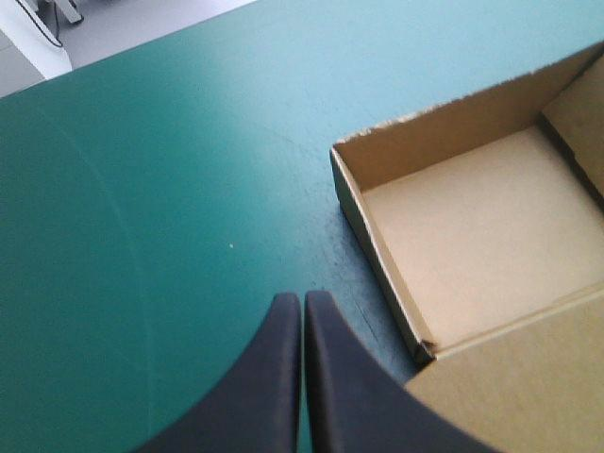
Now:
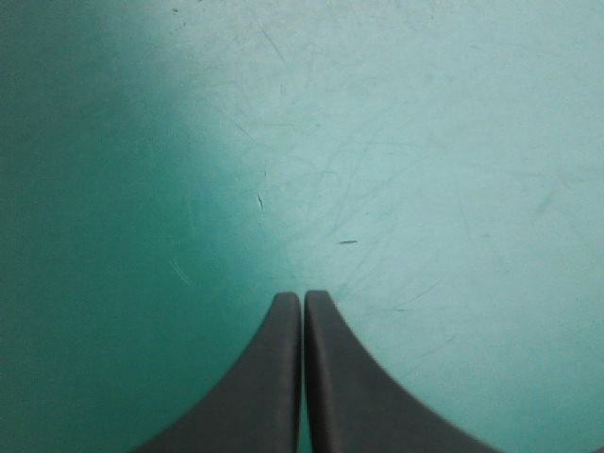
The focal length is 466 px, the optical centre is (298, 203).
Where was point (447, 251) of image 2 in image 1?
out of view
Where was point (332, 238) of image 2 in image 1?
out of view
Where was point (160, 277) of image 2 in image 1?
out of view
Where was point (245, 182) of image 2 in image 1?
hidden
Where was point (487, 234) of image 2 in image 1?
out of view
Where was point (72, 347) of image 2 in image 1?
out of view
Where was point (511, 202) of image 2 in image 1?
out of view
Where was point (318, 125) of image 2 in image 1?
hidden
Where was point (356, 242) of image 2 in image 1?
out of view
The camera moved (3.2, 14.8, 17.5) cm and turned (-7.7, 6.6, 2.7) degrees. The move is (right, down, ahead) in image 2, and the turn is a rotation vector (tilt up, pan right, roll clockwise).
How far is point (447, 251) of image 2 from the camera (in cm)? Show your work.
Same point in image 1: out of view, so can't triangulate
Estimated depth ≈ 22.7 cm
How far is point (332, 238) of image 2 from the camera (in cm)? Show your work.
Same point in image 1: out of view, so can't triangulate
Estimated depth ≈ 23.3 cm
